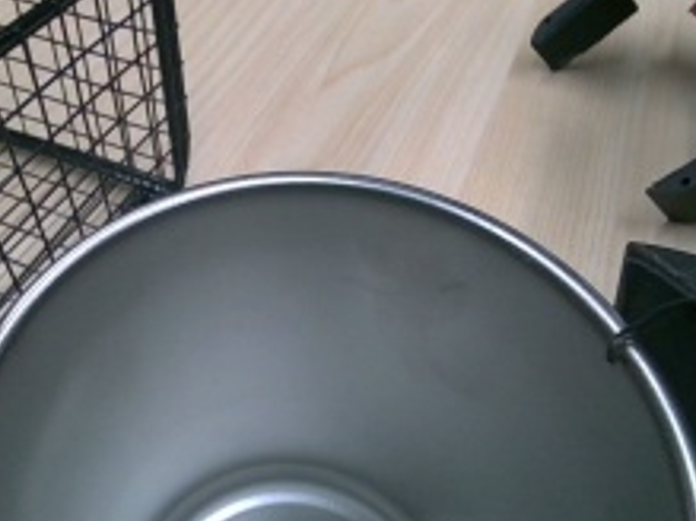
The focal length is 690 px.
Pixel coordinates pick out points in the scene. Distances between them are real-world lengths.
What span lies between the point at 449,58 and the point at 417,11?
0.146ft

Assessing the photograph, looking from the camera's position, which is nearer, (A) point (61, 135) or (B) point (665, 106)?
(A) point (61, 135)

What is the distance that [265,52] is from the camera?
31.6 centimetres

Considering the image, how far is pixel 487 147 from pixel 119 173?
0.468 feet

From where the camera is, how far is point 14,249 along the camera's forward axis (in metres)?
0.224

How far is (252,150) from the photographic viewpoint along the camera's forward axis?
0.882 feet

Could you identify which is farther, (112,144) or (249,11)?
(249,11)

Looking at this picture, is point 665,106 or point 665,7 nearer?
point 665,106

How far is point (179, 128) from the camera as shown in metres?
0.218

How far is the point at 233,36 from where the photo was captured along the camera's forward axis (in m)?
0.324

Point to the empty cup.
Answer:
(328,395)

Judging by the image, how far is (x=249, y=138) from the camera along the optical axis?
0.899 ft

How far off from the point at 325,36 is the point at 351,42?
0.013 meters

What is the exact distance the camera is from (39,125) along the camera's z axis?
0.896ft

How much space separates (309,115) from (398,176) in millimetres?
50

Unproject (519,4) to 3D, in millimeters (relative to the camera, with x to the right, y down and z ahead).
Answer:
(85, -129, 359)

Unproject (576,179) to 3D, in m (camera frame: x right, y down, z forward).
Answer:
(0.083, -0.030, 0.270)

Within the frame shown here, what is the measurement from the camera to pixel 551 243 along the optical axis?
0.809 ft
